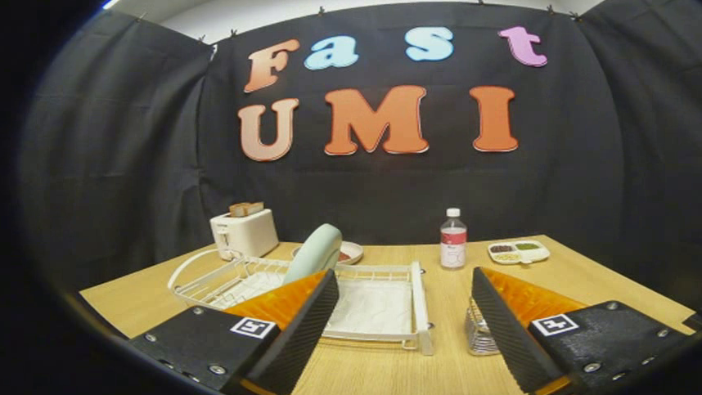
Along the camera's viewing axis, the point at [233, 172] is 103 cm out.
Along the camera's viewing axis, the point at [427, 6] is 76 cm out.
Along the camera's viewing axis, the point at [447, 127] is 78 cm out.
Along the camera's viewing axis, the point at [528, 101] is 70 cm out.
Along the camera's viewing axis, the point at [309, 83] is 91 cm out.
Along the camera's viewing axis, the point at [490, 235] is 77 cm out.
